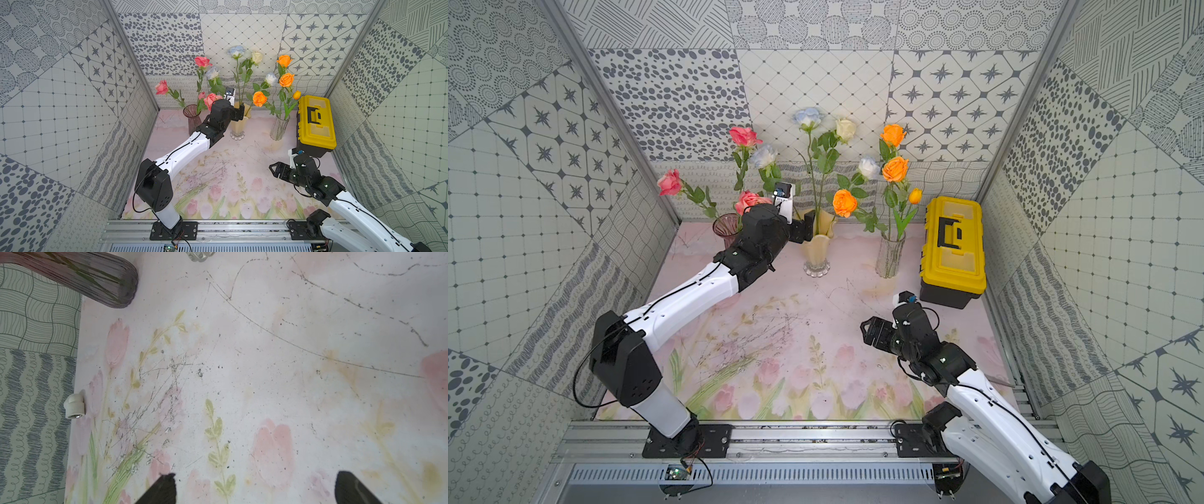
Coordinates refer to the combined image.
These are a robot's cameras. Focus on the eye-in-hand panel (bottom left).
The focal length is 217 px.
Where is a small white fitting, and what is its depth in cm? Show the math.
Location: (75, 406)
Endpoints: (72, 394), (76, 418)
Apparent span = √((76 - 72)² + (418 - 394)²) = 24 px
Real span ≈ 5.8 cm
Depth = focal length · real span / apparent span = 217 · 5.8 / 24 = 52.4 cm
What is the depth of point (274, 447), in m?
0.24
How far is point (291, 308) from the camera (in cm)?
25.4
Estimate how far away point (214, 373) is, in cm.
31.4
